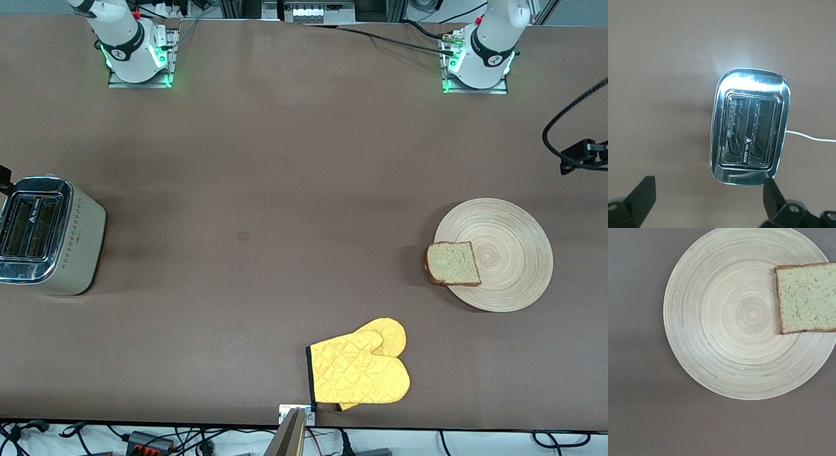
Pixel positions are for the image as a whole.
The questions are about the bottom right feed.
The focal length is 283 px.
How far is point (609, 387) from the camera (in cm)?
55.2
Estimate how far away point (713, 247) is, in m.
0.46
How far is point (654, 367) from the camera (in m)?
0.54
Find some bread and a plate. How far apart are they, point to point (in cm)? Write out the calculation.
Bread: at (822, 296), depth ≈ 45.4 cm
Plate: at (740, 314), depth ≈ 50.6 cm
Gap in the image plane ≈ 13.3 cm
Depth gap = 50.6 - 45.4 = 5.2 cm
Total distance = √(gap in the image plane² + depth gap²) = √(13.3² + 5.2²) = 14.3 cm
